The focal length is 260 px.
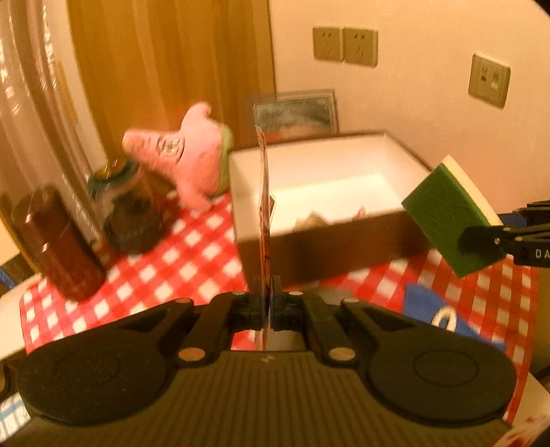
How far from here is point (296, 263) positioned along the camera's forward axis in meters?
0.33

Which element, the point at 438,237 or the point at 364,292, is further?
the point at 364,292

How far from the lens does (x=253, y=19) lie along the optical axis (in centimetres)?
51.7

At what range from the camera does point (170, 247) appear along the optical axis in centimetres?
45.2

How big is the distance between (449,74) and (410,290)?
1.383ft

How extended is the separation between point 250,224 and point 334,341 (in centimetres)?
41.2

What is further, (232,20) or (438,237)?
(232,20)

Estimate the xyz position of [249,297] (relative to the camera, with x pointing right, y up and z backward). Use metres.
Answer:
(-0.008, -0.034, -0.106)

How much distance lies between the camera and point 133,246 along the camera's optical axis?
1.372 ft

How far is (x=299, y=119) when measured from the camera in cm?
56.9

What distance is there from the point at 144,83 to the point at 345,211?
47.6 cm

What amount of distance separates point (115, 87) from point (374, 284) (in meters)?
0.57

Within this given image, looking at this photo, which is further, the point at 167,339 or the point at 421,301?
the point at 421,301

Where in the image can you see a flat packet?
[265,193]

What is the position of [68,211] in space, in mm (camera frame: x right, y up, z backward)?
(-324, 11, -326)

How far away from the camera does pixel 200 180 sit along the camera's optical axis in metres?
0.48

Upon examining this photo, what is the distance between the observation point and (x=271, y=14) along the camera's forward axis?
1.777ft

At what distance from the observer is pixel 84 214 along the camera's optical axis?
109.8 cm
